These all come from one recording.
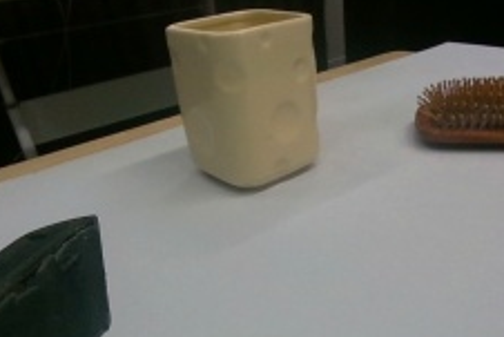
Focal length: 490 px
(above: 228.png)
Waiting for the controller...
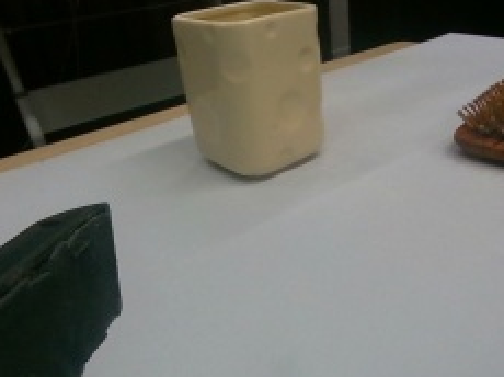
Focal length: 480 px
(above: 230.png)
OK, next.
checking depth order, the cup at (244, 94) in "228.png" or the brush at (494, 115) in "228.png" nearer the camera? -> The cup is nearer the lens.
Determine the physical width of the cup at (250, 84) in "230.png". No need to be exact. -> Just about 99 mm.
